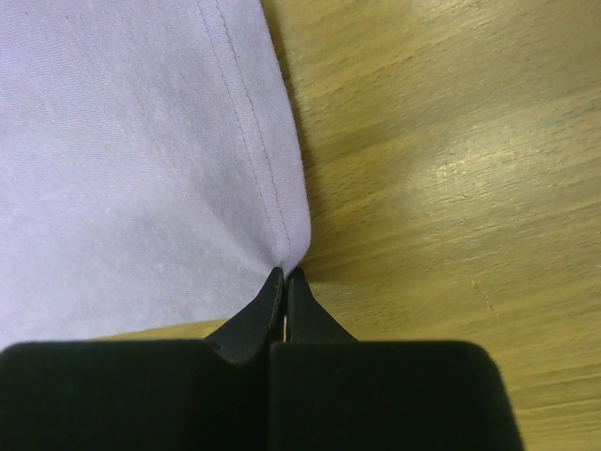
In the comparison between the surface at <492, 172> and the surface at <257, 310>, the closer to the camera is the surface at <257, 310>.
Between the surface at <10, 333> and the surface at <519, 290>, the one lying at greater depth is the surface at <10, 333>.
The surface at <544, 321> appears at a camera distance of 14.5 cm.
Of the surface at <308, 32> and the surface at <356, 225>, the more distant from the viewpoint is the surface at <356, 225>.
